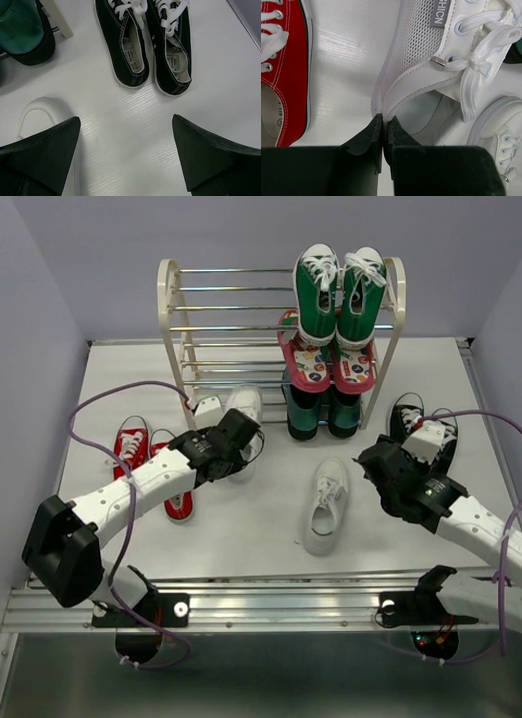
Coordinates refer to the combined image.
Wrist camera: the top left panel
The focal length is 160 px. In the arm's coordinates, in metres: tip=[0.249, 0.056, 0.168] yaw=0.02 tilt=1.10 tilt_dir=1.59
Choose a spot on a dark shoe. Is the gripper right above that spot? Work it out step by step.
Dark shoe: at (22, 38)
Going straight down, the gripper lands at: (129, 127)
Offset right in the picture ≈ -0.143 m
Offset up in the picture ≈ 0.117 m
Picture right, in the arm's axes = (cos(yaw), sin(yaw)) = (cos(0.02), sin(0.02)) = (1.000, 0.020)
Picture up, in the arm's axes = (-sin(yaw), cos(yaw)) = (-0.020, 1.000)
Move = offset right × picture right + offset up × picture up = -0.143 × (1.000, 0.020) + 0.117 × (-0.020, 1.000) = (-0.145, 0.114) m
Target = tip + move = (0.249, 0.056) + (-0.145, 0.114) = (0.104, 0.170) m
Distance to move = √((-0.145)² + 0.114²) = 0.184 m
Lined up (within 0.02 m)? 0.184 ≥ 0.02, so no
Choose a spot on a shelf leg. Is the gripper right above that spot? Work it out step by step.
Shelf leg: at (57, 20)
Going straight down, the gripper lands at: (129, 127)
Offset right in the picture ≈ -0.116 m
Offset up in the picture ≈ 0.172 m
Picture right, in the arm's axes = (cos(yaw), sin(yaw)) = (cos(0.02), sin(0.02)) = (1.000, 0.020)
Picture up, in the arm's axes = (-sin(yaw), cos(yaw)) = (-0.020, 1.000)
Move = offset right × picture right + offset up × picture up = -0.116 × (1.000, 0.020) + 0.172 × (-0.020, 1.000) = (-0.119, 0.170) m
Target = tip + move = (0.249, 0.056) + (-0.119, 0.170) = (0.130, 0.226) m
Distance to move = √((-0.119)² + 0.170²) = 0.208 m
Lined up (within 0.02 m)? 0.208 ≥ 0.02, so no
